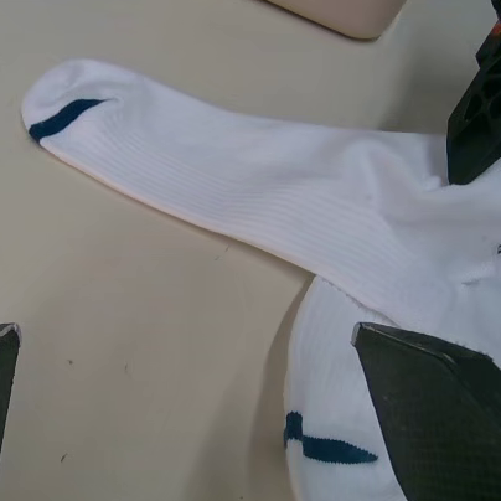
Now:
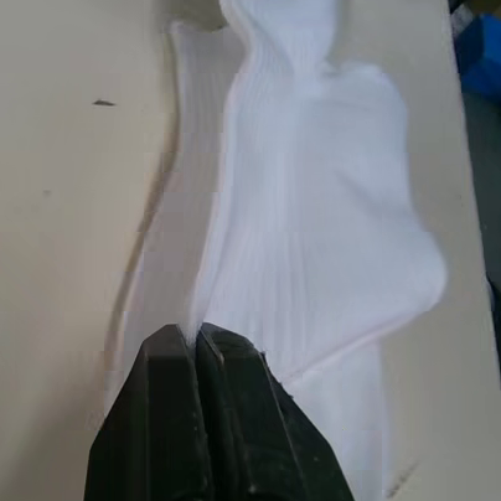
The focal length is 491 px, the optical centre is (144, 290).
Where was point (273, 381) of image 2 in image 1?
on the gripper
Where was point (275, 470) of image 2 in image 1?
on the gripper
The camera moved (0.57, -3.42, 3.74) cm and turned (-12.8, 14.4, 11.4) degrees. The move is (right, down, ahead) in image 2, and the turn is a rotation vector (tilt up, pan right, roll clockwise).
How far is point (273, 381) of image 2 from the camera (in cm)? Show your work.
Match in image 1: it moves with the camera, so can't triangulate
Depth by eye ≈ 7.3 cm
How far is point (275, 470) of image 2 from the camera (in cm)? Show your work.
Match in image 1: it moves with the camera, so can't triangulate
Depth by eye ≈ 5.9 cm
